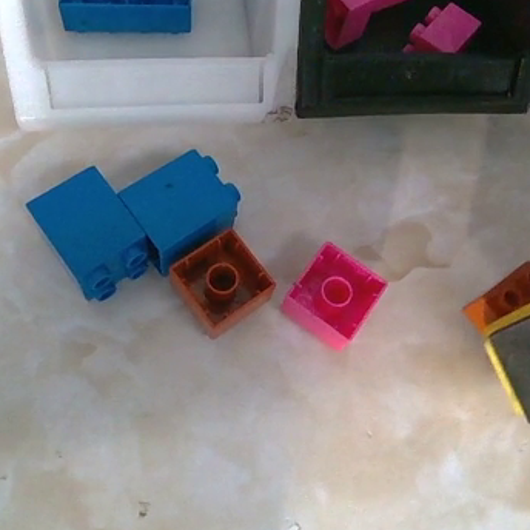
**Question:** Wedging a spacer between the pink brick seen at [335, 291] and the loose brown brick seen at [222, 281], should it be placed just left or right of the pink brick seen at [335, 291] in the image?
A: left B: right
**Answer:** A

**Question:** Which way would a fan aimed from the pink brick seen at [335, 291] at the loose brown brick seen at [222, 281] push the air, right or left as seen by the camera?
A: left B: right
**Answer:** A

